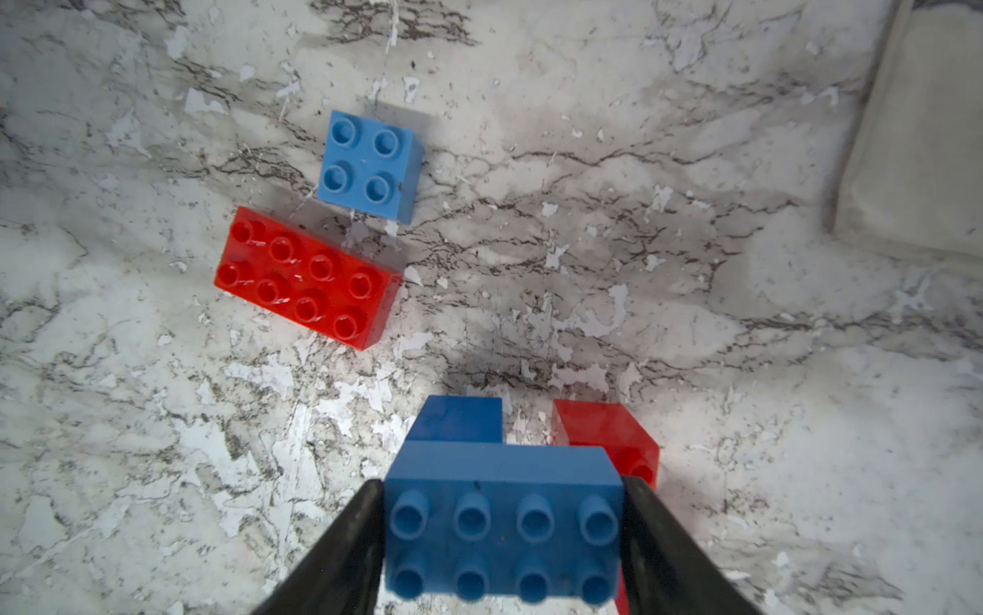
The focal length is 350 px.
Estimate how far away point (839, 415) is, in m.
0.16
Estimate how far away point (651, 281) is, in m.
0.15
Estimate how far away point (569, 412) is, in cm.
14.3
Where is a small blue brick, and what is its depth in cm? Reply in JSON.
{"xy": [374, 152], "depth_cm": 13.0}
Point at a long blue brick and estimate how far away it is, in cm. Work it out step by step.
Pixel: (458, 419)
Opposite edges: (417, 417), (502, 420)
Size in the image = √((502 − 417)² + (420 − 417)²) = 85 px
True size ≈ 3.1 cm
Depth = focal length × true size ÷ size in the image = 350 × 3.1 ÷ 85 = 12.8 cm
